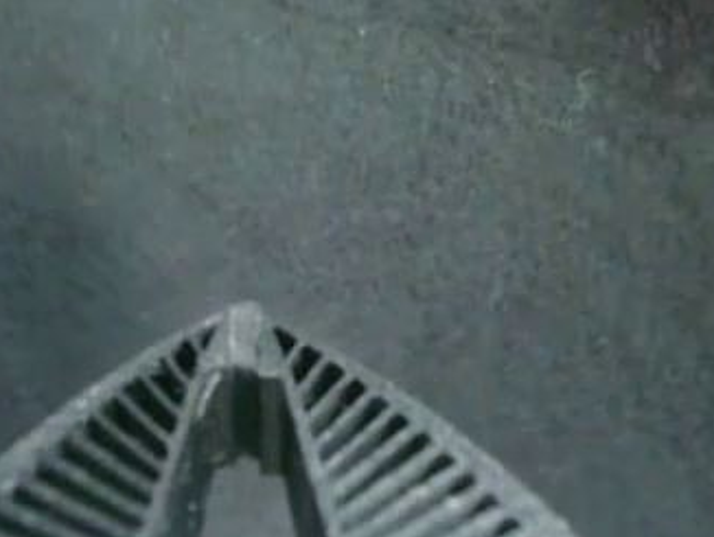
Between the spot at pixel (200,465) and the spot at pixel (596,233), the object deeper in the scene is the spot at pixel (596,233).
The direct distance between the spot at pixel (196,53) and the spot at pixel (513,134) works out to 7 cm.
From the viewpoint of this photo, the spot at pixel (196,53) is 21 cm away.
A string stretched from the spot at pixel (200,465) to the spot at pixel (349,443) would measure 2 cm.
